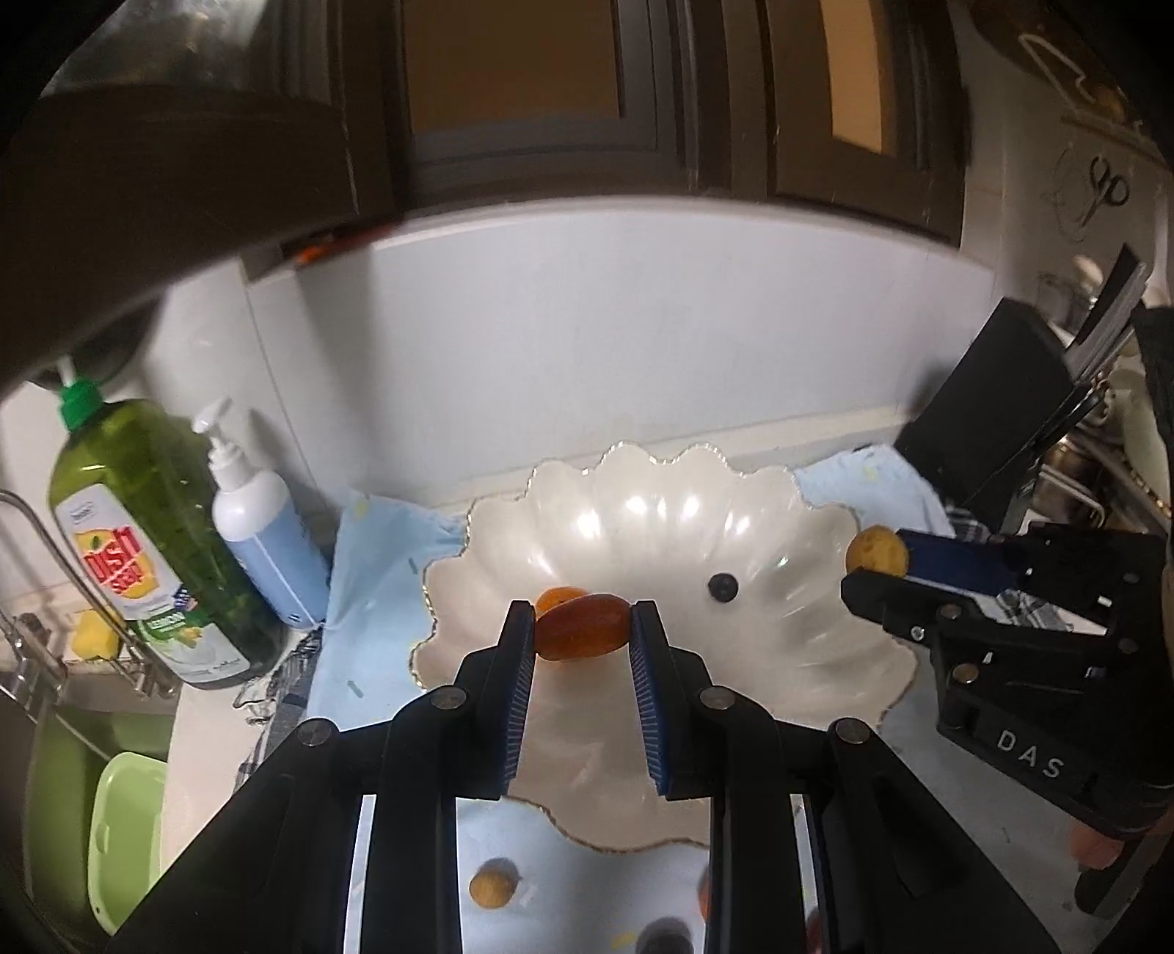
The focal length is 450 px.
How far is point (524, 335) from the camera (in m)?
0.286
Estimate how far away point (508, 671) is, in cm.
8.6
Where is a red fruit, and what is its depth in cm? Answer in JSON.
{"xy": [584, 635], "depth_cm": 11.7}
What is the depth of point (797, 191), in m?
0.315
